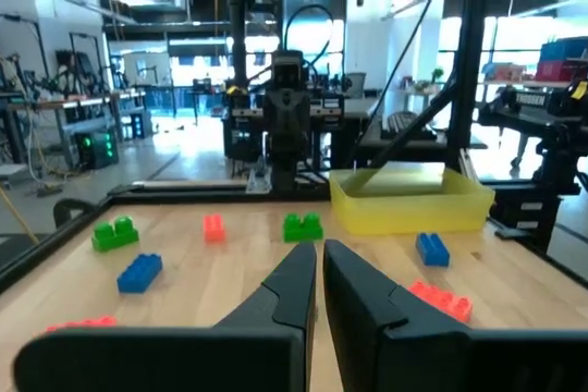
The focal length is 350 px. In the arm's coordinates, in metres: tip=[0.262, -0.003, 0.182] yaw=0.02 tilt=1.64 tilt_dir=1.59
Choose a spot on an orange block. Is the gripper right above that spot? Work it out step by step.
Orange block: at (452, 304)
Spot straight below the gripper: below the picture
Offset right in the picture ≈ 0.162 m
Offset up in the picture ≈ 0.227 m
Picture right, in the arm's axes = (cos(yaw), sin(yaw)) = (cos(0.02), sin(0.02)) = (1.000, 0.020)
Picture up, in the arm's axes = (-sin(yaw), cos(yaw)) = (-0.020, 1.000)
Move = offset right × picture right + offset up × picture up = 0.162 × (1.000, 0.020) + 0.227 × (-0.020, 1.000) = (0.157, 0.230) m
Goal = tip + move = (0.262, -0.003) + (0.157, 0.230) = (0.419, 0.227) m
Distance to move = √(0.157² + 0.230²) = 0.278 m
Lined up (within 0.02 m)? 0.278 ≥ 0.02, so no
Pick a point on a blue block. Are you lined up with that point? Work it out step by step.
Blue block: at (135, 279)
Spot straight below the gripper: below the picture
Offset right in the picture ≈ -0.198 m
Offset up in the picture ≈ 0.285 m
Picture right, in the arm's axes = (cos(yaw), sin(yaw)) = (cos(0.02), sin(0.02)) = (1.000, 0.020)
Picture up, in the arm's axes = (-sin(yaw), cos(yaw)) = (-0.020, 1.000)
Move = offset right × picture right + offset up × picture up = -0.198 × (1.000, 0.020) + 0.285 × (-0.020, 1.000) = (-0.204, 0.281) m
Goal = tip + move = (0.262, -0.003) + (-0.204, 0.281) = (0.058, 0.278) m
Distance to move = √((-0.204)² + 0.281²) = 0.347 m
Lined up (within 0.02 m)? 0.347 ≥ 0.02, so no
